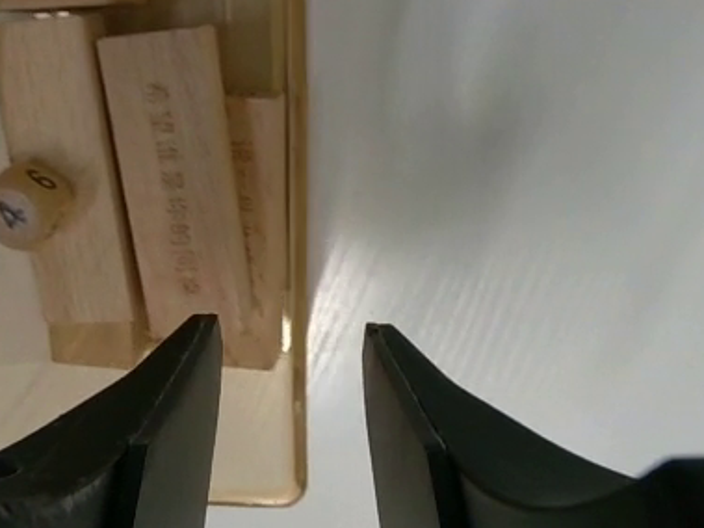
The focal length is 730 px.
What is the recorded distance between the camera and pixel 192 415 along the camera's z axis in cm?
11.9

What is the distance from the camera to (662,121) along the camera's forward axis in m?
0.20

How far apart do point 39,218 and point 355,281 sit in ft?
0.29

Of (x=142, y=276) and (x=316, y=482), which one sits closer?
(x=142, y=276)

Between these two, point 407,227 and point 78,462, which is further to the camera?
point 407,227

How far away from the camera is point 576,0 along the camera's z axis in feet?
0.61

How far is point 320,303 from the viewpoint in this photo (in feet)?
0.70

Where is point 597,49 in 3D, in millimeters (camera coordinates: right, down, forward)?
(63, -55, 190)

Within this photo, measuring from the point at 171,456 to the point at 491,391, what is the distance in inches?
5.53

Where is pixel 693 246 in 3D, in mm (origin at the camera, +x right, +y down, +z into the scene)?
(94, -5, 209)

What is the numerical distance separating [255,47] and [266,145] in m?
0.03

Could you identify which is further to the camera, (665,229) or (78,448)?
(665,229)

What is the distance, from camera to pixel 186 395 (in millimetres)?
114

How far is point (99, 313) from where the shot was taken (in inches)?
7.25

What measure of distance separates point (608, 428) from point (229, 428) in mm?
116

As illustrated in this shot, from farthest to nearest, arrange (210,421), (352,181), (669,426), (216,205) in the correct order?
(669,426), (352,181), (216,205), (210,421)

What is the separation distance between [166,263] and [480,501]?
0.426 feet

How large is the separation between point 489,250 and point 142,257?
0.10 meters

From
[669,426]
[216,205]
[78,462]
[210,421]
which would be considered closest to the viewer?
[78,462]

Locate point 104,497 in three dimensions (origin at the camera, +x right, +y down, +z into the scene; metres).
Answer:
(-0.023, 0.022, 0.068)

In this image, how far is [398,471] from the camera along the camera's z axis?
4.17 inches

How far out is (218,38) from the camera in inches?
7.24

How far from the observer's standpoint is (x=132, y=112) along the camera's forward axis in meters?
0.17
